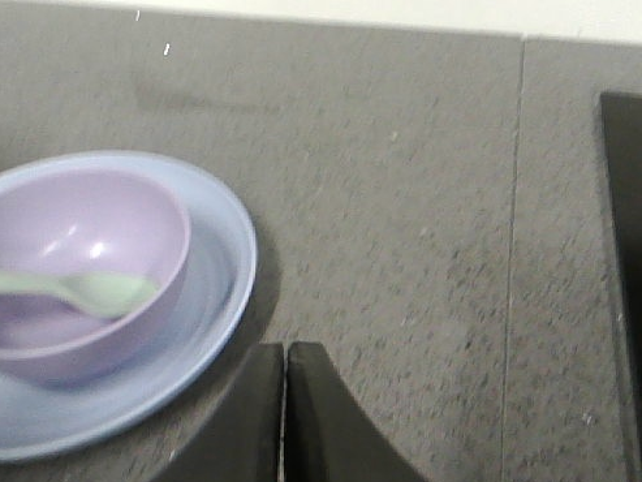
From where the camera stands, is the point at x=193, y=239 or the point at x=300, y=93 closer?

the point at x=193, y=239

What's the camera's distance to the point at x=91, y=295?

approximately 344 millimetres

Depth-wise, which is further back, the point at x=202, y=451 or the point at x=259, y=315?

the point at x=259, y=315

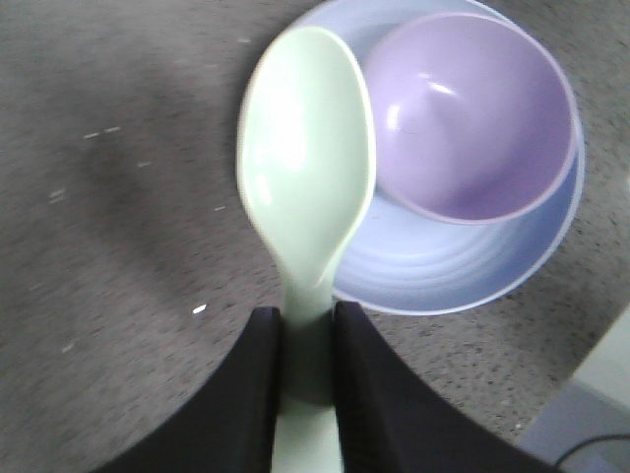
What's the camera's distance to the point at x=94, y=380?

approximately 296 millimetres

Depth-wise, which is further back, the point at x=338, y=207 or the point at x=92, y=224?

the point at x=92, y=224

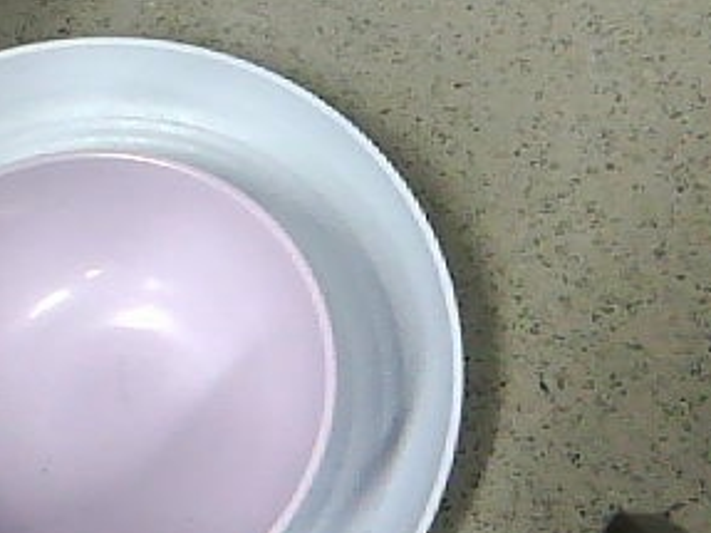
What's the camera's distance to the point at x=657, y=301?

approximately 374 millimetres

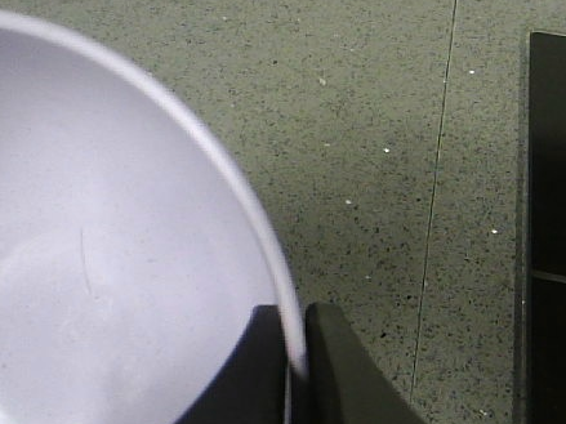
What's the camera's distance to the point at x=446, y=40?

approximately 494 millimetres

